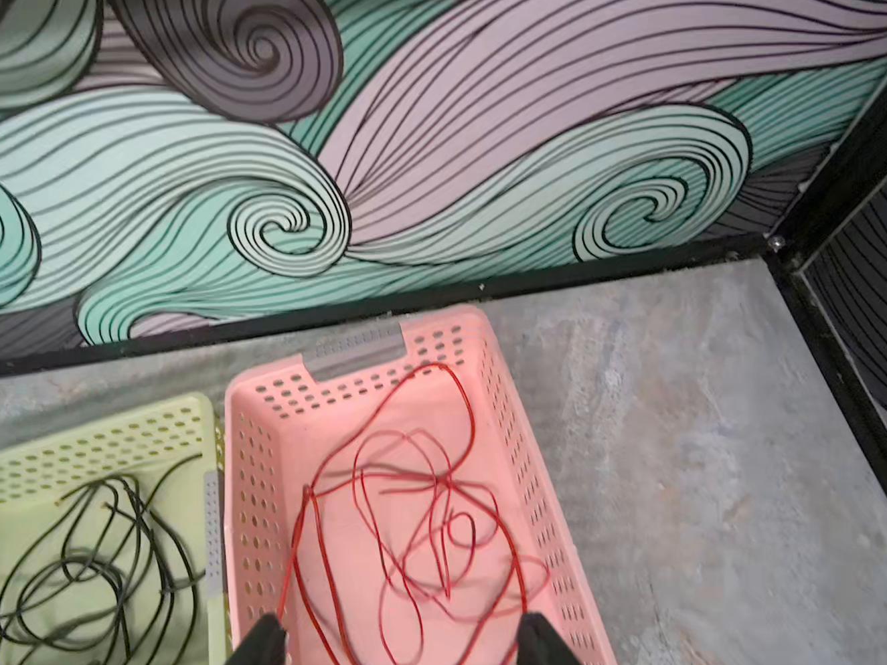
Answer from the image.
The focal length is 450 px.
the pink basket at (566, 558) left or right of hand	right
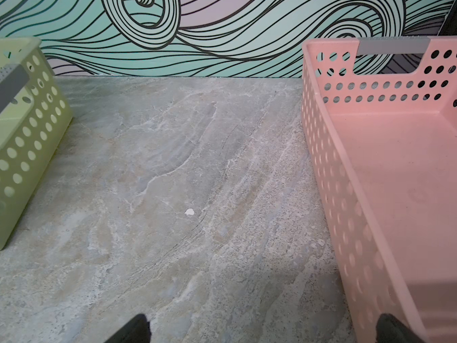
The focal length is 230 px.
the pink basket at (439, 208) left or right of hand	right
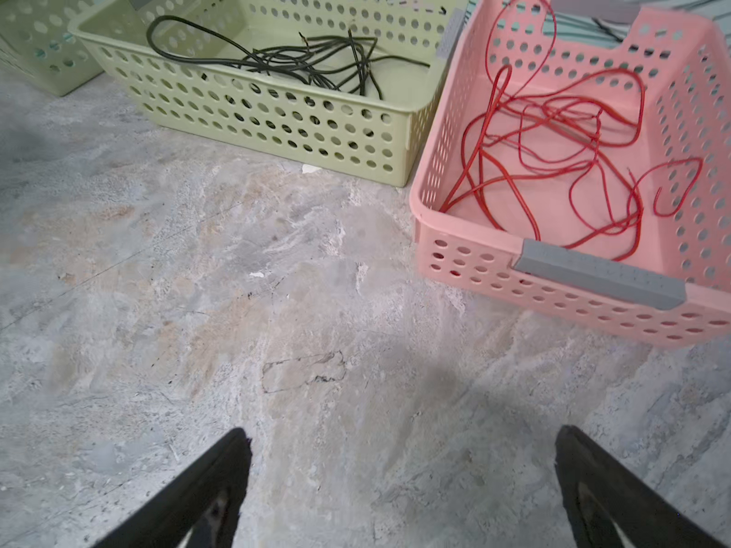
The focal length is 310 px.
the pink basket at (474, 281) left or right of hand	right
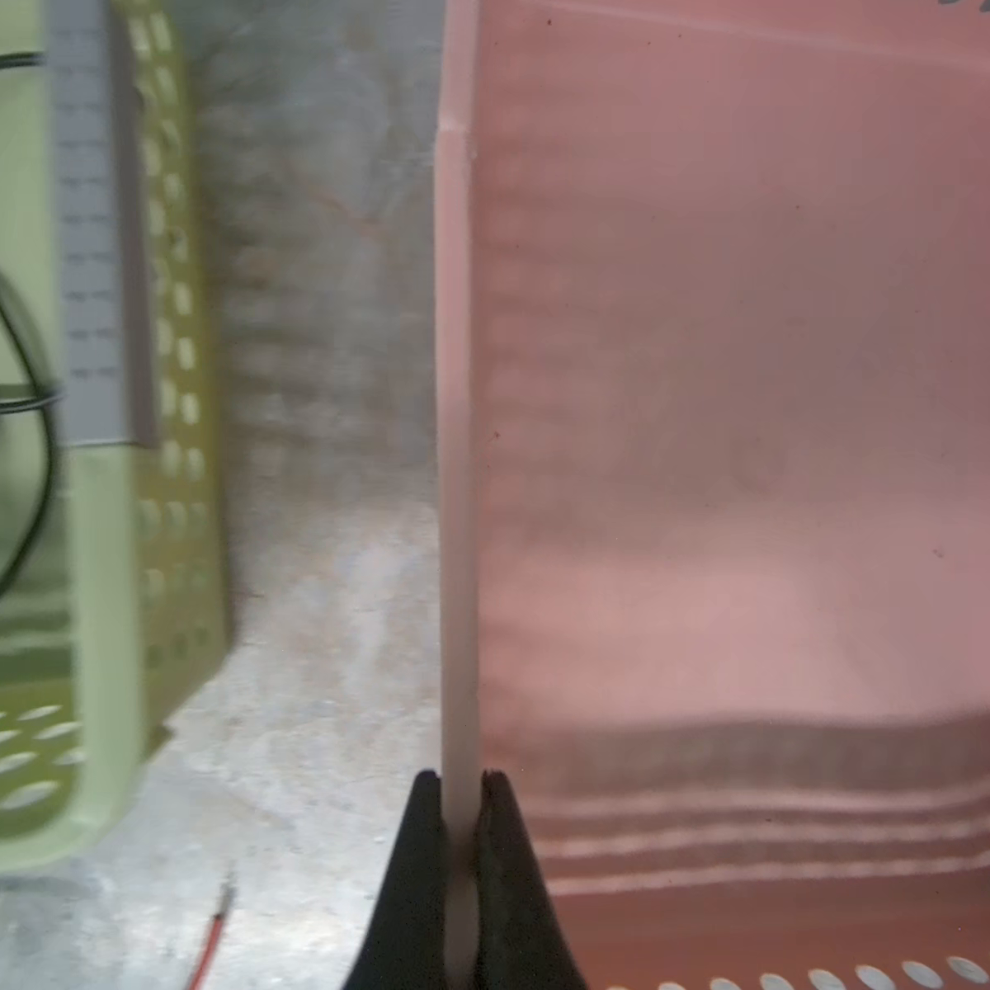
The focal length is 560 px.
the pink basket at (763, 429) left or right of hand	right
